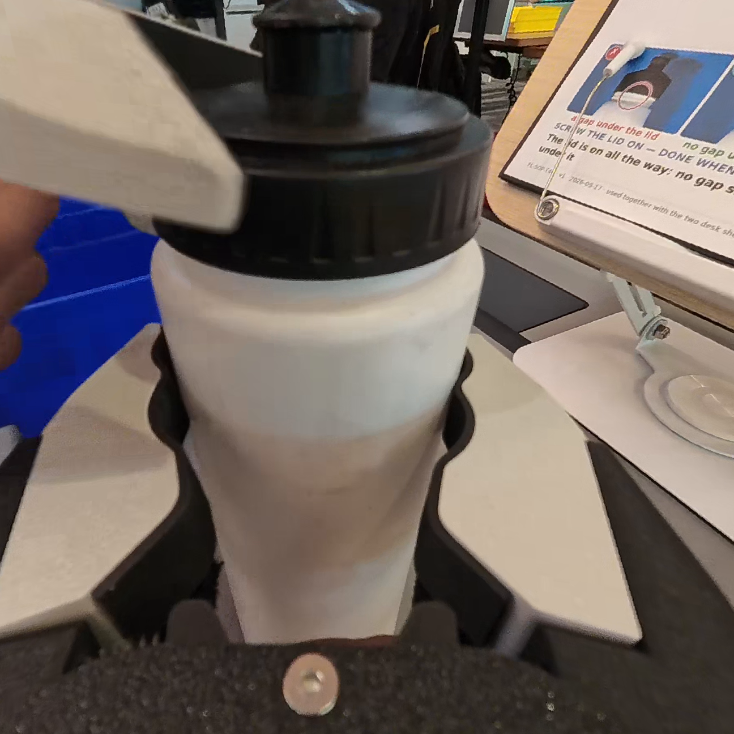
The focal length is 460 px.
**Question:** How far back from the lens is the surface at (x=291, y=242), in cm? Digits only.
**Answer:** 6.7

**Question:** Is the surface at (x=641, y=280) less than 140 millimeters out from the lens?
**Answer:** No.

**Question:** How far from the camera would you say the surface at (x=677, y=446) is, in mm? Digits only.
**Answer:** 310

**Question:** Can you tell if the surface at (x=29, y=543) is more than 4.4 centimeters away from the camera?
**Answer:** Yes.

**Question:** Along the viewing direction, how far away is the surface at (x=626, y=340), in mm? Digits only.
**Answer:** 398

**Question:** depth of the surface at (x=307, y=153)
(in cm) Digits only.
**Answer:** 6.3

